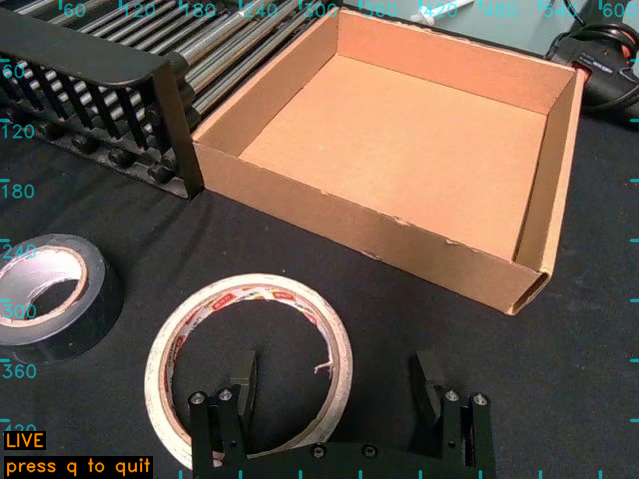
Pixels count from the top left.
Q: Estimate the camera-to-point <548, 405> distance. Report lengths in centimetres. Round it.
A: Approximately 18 cm.
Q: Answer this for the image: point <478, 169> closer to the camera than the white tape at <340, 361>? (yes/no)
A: No.
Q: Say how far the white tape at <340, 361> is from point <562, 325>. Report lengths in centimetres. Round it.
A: About 12 cm apart.
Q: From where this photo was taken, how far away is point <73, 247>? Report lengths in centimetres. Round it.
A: Somewhere near 19 cm.
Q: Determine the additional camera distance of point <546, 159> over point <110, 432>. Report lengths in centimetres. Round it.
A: Just about 9 cm.
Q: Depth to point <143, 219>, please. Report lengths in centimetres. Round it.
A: The depth is 24 cm.
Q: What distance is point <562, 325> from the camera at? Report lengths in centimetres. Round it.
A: It's about 20 cm away.
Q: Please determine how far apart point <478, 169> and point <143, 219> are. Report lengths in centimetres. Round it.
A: ~22 cm
